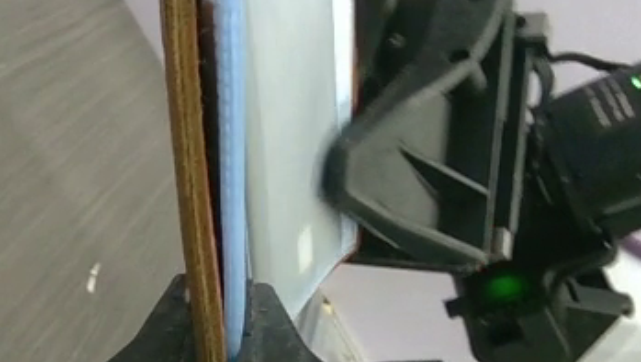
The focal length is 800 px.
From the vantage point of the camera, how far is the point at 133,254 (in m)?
0.535

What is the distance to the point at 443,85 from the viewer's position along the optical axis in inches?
9.67

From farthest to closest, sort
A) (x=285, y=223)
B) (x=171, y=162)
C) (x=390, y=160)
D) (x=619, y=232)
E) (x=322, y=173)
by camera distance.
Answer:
(x=171, y=162), (x=619, y=232), (x=390, y=160), (x=322, y=173), (x=285, y=223)

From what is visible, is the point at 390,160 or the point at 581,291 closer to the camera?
the point at 390,160

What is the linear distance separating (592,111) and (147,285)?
31.8cm

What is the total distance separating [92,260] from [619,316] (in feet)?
0.985

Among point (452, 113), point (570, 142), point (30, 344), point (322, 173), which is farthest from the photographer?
point (30, 344)

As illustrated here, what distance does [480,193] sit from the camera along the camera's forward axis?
0.858 ft

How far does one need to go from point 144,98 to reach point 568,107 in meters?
0.399

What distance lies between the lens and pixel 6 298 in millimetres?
400

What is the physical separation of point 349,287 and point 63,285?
16.62 inches

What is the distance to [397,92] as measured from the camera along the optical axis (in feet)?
0.770

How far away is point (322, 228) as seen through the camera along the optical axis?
20.5 centimetres

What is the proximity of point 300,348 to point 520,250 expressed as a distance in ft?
0.941

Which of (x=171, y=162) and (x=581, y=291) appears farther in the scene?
(x=171, y=162)

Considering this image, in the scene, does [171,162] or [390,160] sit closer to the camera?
[390,160]

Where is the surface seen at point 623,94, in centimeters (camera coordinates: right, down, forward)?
(12.1, -3.5, 33.7)

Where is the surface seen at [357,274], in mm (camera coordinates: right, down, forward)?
(35, 96, 822)

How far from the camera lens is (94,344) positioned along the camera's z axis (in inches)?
17.81

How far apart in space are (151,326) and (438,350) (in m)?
0.760

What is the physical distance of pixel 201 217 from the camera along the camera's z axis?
9.9 cm

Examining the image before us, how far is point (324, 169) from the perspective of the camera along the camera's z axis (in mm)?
200

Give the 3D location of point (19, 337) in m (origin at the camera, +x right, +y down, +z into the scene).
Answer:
(-0.157, 0.081, 0.397)
